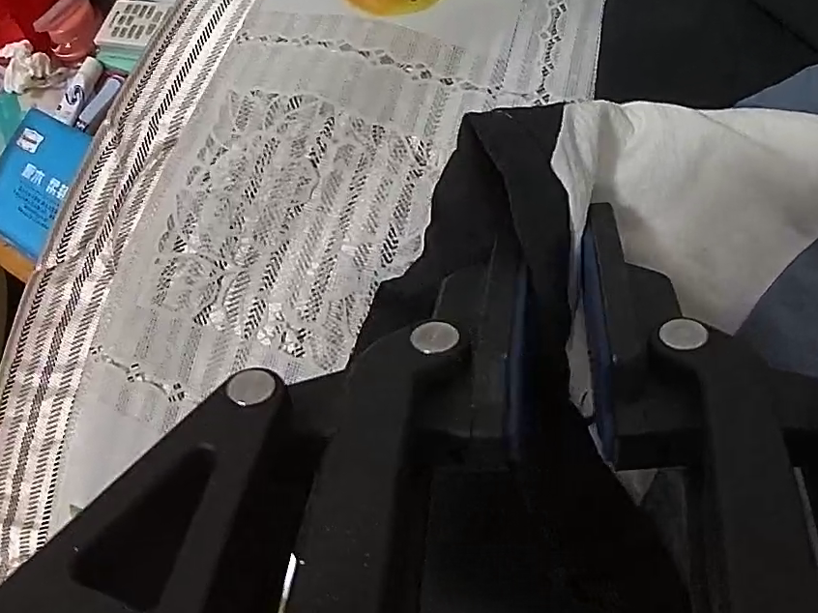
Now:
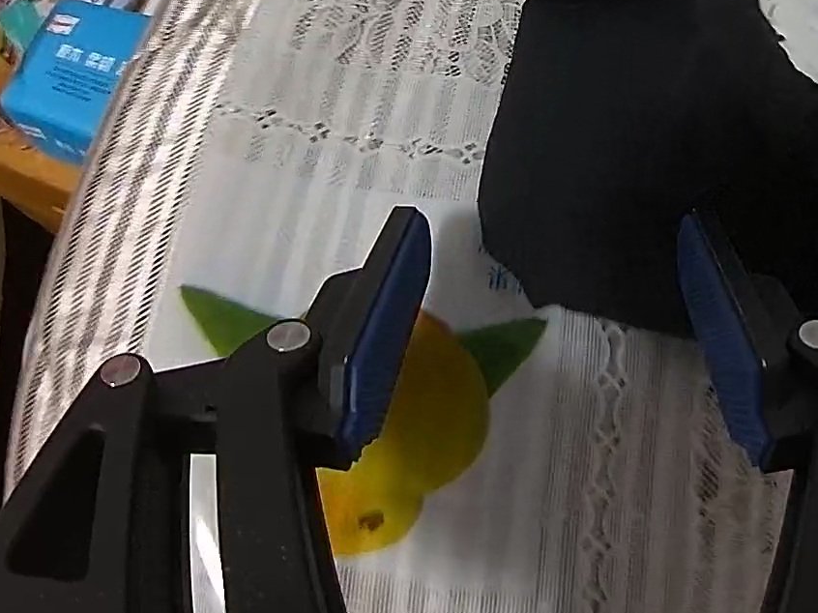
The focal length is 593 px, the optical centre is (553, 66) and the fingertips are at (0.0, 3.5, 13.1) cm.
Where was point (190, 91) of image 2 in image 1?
[74, 325]
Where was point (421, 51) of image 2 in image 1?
[271, 321]
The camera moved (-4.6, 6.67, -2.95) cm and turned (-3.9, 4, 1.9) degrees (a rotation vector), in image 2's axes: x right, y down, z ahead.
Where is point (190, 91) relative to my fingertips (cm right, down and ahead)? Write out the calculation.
Same point in image 1: (74, 325)
Lens distortion: too large to triangulate
Estimated depth ≈ 14.6 cm
Right of the camera ≈ -10.3 cm
Down from the camera ≈ 0.7 cm
From the fingertips = (right, down, depth) - fingertips = (-10.3, 0.7, 14.6) - (0.0, 3.5, 13.1) = (-10.3, -2.8, 1.5) cm
Would the fingertips close on that exact spot? no
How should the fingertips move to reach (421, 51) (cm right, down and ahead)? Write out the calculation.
Same point in image 1: (271, 321)
Lens distortion: too large to triangulate
Estimated depth ≈ 16.3 cm
Right of the camera = (x - centre x) · depth / focal length = (421 - 553) · 16.3 / 593 = -3.6 cm
Down from the camera = (y - centre y) · depth / focal length = (51 - 66) · 16.3 / 593 = -0.4 cm
From the fingertips = (right, down, depth) - fingertips = (-3.6, -0.4, 16.3) - (0.0, 3.5, 13.1) = (-3.6, -3.9, 3.2) cm
Would the fingertips close on that exact spot? no
